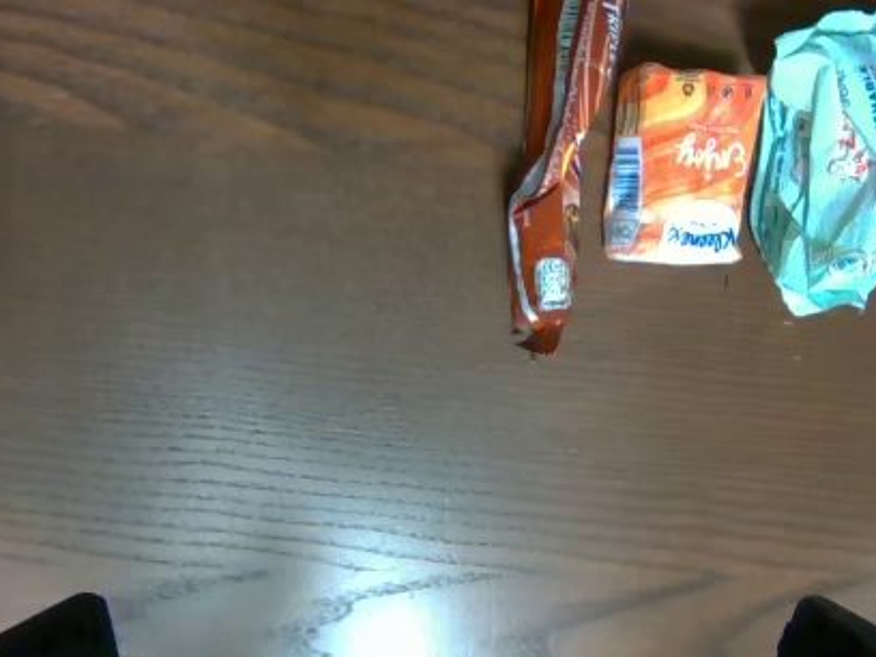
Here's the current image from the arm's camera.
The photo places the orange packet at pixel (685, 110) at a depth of 26.1 cm.
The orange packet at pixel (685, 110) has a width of 5.2 cm.
